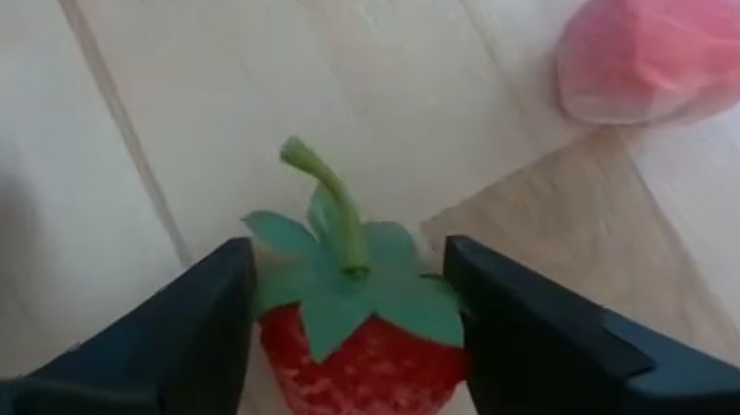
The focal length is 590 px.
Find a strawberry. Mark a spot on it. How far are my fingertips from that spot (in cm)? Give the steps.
Where the fingertips would meet: pixel (342, 265), depth: about 11.0 cm
Strawberry: pixel (358, 347), depth: about 8.5 cm
Ahead = object depth - fingertip depth = 8.5 - 11.0 = -2.5 cm
Right of the fingertips: about 0.0 cm
Down from the fingertips: about 0.8 cm
Distance = sqrt(ahead^2 + right^2 + down^2) = sqrt((-2.5)^2 + 0.0^2 + 0.8^2) = 2.6 cm
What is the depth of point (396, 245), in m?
0.101
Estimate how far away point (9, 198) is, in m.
0.111
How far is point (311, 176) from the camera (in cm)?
11.5
